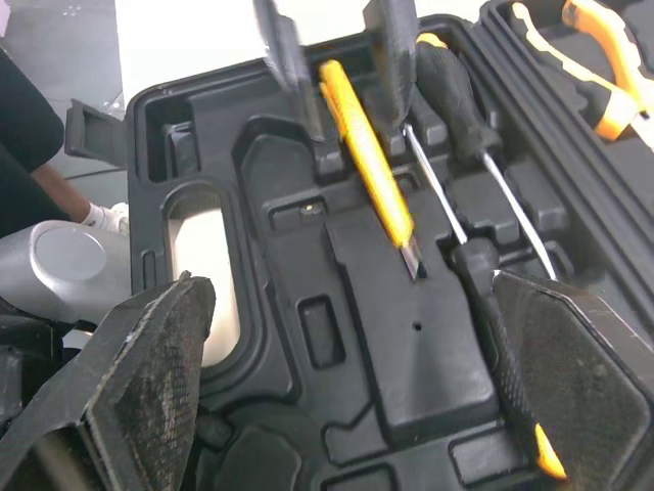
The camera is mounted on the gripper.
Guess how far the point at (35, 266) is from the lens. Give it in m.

Approximately 0.324 meters.

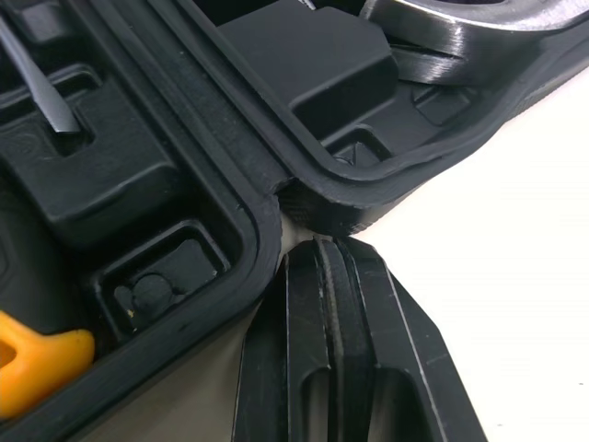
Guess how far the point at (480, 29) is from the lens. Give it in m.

Approximately 0.099 meters.

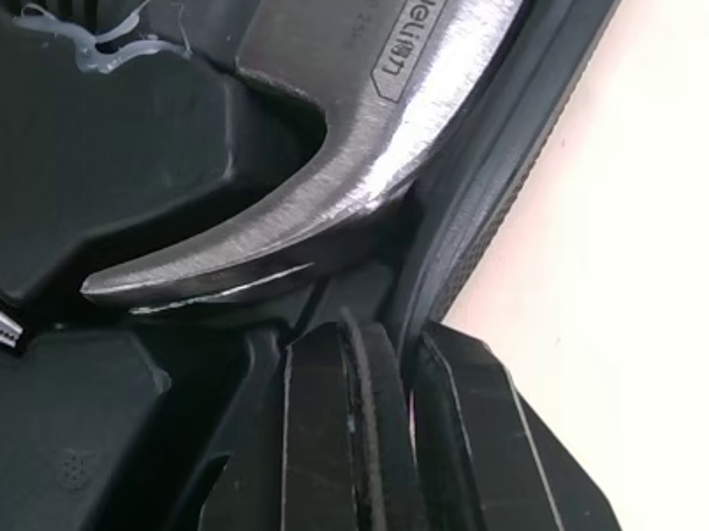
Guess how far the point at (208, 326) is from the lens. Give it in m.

Approximately 0.106 meters.

